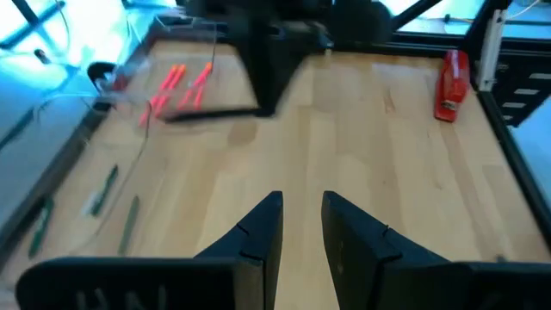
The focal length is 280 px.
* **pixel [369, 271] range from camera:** 62mm
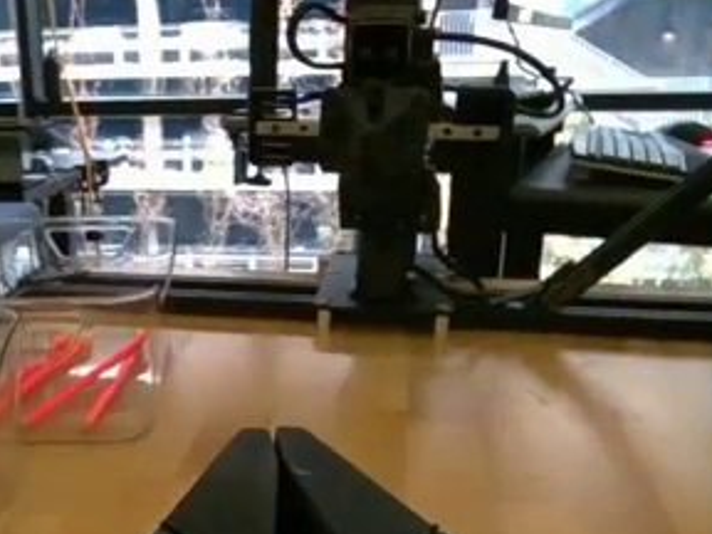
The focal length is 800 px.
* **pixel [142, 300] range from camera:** 782mm
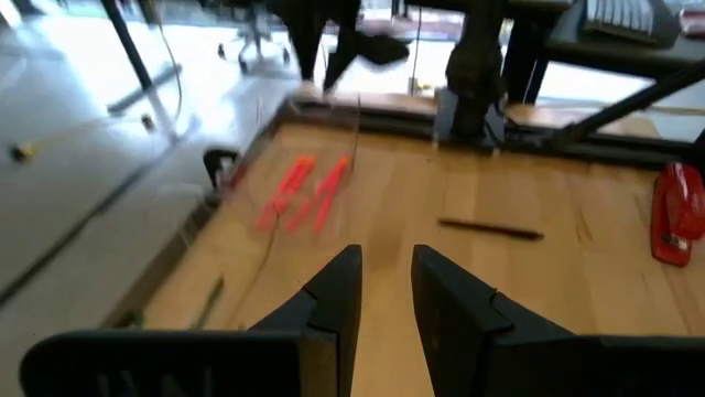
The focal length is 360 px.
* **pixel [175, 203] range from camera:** 538mm
